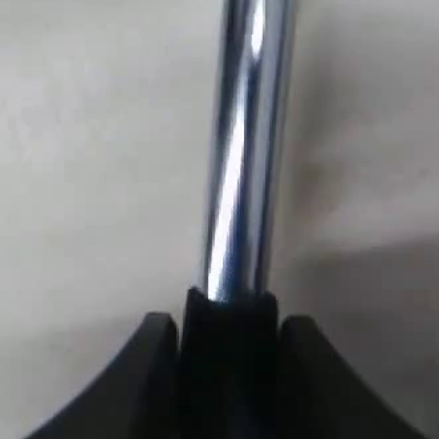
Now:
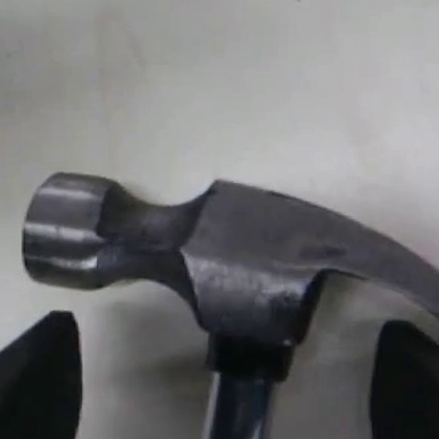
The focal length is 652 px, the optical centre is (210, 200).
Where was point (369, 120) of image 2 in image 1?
out of view
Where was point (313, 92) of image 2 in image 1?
out of view
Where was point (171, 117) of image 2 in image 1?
out of view
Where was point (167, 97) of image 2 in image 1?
out of view
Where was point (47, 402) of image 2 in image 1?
on the gripper
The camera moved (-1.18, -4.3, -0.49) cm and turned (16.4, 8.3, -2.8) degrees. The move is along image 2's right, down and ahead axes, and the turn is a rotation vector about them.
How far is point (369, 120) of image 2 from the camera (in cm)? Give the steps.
In image 1: out of view, so can't triangulate
Depth by eye: about 14.3 cm
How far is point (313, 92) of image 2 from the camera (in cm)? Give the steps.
In image 1: out of view, so can't triangulate
Depth by eye: about 14.5 cm
